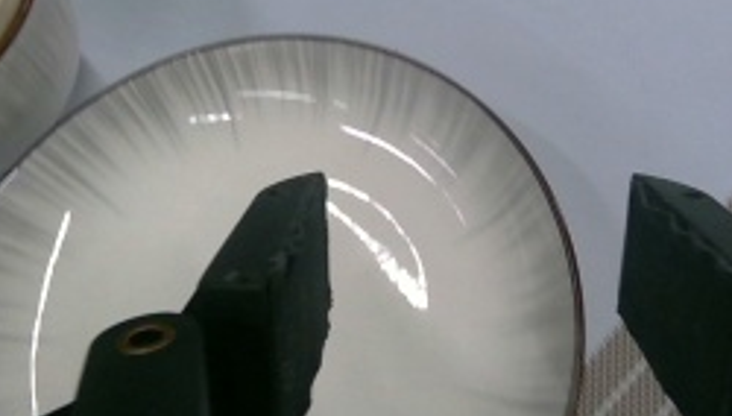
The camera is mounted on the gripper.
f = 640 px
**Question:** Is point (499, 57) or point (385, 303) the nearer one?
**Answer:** point (385, 303)

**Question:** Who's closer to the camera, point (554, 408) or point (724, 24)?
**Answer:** point (554, 408)

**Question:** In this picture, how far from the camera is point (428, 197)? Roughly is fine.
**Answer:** 20 cm

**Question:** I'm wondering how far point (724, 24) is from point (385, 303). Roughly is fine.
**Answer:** 17 cm

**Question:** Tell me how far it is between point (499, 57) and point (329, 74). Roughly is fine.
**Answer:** 7 cm

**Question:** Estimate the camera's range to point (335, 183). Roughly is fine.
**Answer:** 21 cm

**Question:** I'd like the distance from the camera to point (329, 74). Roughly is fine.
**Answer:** 21 cm

